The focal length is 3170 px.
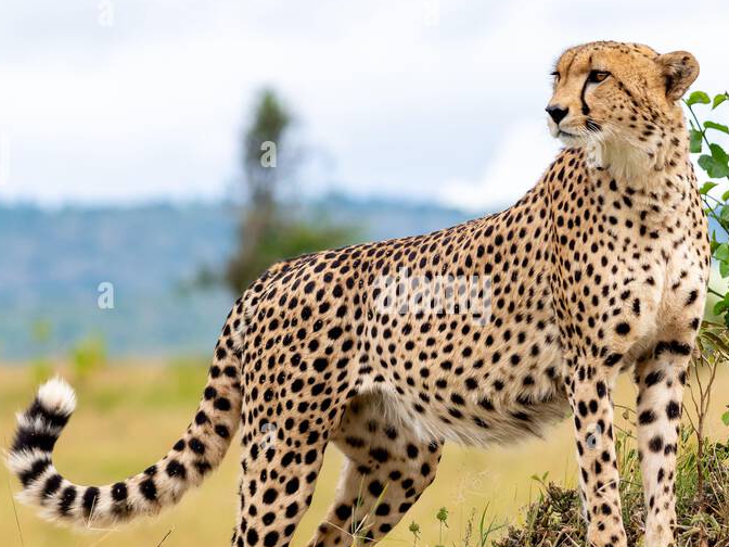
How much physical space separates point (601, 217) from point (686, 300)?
0.35 metres

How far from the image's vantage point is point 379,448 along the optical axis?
1083cm

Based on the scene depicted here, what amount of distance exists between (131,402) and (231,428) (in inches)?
1999

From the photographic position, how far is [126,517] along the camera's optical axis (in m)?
10.6

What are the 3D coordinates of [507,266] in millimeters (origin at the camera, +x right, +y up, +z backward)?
(454, 23, -10082)

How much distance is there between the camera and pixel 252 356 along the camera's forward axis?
423 inches

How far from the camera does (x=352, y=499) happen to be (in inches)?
428

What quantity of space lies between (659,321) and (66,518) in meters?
2.22

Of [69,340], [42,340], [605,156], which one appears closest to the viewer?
[605,156]

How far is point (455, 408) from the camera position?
10106mm

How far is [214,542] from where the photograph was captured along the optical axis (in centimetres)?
3698

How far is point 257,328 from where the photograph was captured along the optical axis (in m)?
10.8

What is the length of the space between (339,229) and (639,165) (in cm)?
6861

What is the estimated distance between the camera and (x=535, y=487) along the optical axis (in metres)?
10.8

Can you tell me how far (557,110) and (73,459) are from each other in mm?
39920

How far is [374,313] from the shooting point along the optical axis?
10.4 metres

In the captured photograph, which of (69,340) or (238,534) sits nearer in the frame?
(238,534)

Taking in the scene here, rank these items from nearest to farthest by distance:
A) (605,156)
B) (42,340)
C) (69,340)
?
(605,156) → (42,340) → (69,340)

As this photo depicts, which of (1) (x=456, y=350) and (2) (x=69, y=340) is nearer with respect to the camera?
(1) (x=456, y=350)

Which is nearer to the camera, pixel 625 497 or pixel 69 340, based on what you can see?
pixel 625 497

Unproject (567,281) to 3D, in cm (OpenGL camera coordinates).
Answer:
(61, -2, -948)

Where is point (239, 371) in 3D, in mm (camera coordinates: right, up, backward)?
(-435, -341, -11030)

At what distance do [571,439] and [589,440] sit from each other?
4.28 ft
